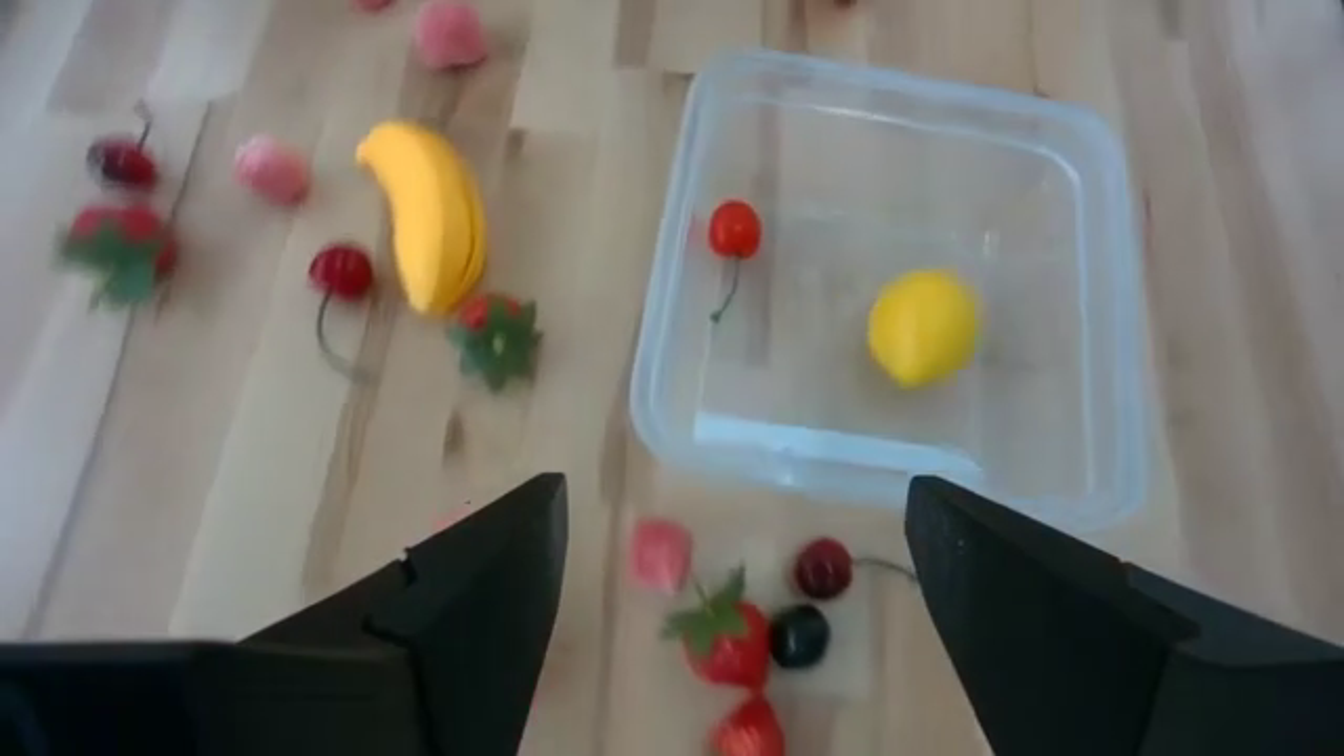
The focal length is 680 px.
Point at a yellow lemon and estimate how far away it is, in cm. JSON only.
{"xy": [927, 326], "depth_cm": 26.7}
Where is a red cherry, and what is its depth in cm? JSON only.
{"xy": [731, 227], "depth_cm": 29.0}
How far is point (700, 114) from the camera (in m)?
0.257
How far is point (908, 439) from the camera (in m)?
0.288
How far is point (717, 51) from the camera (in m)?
0.348
